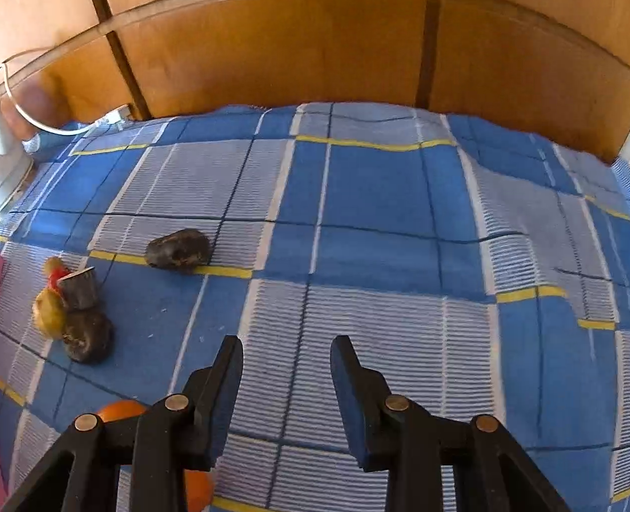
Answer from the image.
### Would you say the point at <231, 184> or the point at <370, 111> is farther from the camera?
the point at <370, 111>

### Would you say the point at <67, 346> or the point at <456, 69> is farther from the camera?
the point at <456, 69>

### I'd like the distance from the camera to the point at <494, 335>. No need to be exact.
18 centimeters

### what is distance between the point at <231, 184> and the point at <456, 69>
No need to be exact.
29 centimeters

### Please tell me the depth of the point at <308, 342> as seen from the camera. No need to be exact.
19 centimeters

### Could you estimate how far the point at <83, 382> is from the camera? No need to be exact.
17 centimeters

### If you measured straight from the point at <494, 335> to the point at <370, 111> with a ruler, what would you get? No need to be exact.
27 centimeters

